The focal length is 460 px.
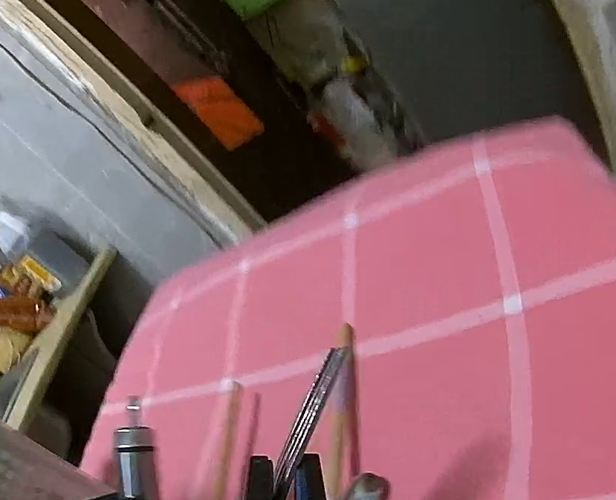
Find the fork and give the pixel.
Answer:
(309, 410)

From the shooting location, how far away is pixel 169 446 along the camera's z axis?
283mm

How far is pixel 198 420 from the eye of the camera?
0.925 feet

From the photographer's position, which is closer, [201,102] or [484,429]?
[484,429]

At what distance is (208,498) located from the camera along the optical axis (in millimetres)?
226

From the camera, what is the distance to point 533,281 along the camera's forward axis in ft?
0.617

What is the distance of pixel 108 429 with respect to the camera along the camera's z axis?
13.86 inches

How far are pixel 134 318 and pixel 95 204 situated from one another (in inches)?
11.77

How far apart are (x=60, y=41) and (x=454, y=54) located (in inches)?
30.79

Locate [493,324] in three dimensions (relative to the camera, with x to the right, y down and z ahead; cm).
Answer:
(8.2, 2.9, 18.8)

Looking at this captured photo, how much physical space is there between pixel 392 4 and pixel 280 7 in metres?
0.990

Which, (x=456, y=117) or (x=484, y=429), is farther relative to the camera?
(x=456, y=117)

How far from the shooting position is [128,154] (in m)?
0.737

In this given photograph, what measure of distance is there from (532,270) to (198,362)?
0.240 metres

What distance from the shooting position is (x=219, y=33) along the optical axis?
4.633 ft

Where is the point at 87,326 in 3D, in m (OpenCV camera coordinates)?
(-0.422, 0.133, 0.796)

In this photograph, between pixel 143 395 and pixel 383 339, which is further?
pixel 143 395

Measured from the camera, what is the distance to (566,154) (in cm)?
22.4
